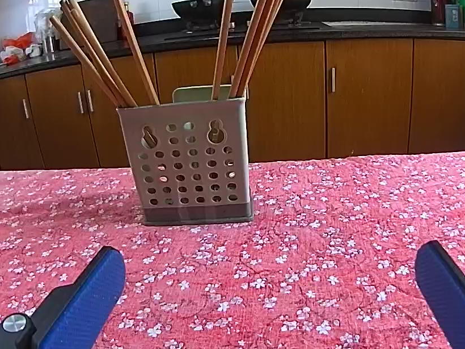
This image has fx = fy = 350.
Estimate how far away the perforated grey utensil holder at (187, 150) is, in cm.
37.1
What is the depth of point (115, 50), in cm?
142.6
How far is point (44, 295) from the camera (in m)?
0.256
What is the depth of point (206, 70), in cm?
146.1
